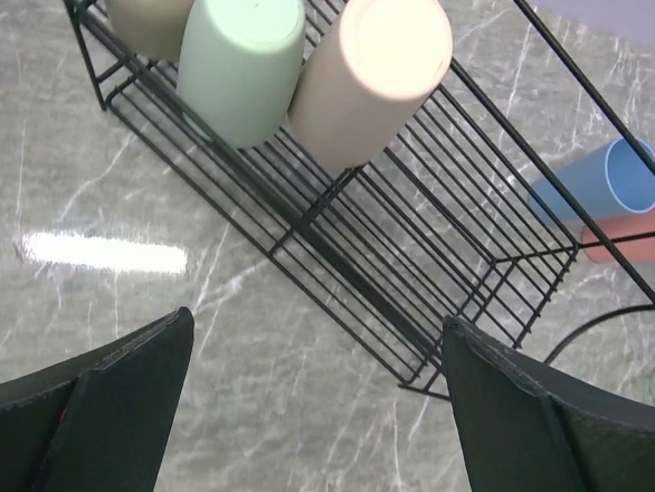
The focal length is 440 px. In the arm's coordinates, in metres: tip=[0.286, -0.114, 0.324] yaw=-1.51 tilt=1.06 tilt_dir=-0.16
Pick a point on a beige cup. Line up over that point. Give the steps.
Beige cup: pixel (383, 56)
Spot straight below the gripper: (218, 328)
Offset right in the image ≈ 0.045 m
Offset up in the image ≈ 0.133 m
Image right, in the arm's axes = (cos(yaw), sin(yaw)) = (cos(-1.51), sin(-1.51)) = (0.061, -0.998)
Image up, in the arm's axes = (-sin(yaw), cos(yaw)) = (0.998, 0.061)
Move = offset right × image right + offset up × image up = 0.045 × (0.061, -0.998) + 0.133 × (0.998, 0.061) = (0.135, -0.037) m
Target = tip + move = (0.286, -0.114) + (0.135, -0.037) = (0.421, -0.151) m
Distance to move = √(0.135² + (-0.037)²) = 0.140 m
Lined up before the move (within 0.02 m)? 0.140 ≥ 0.02, so no
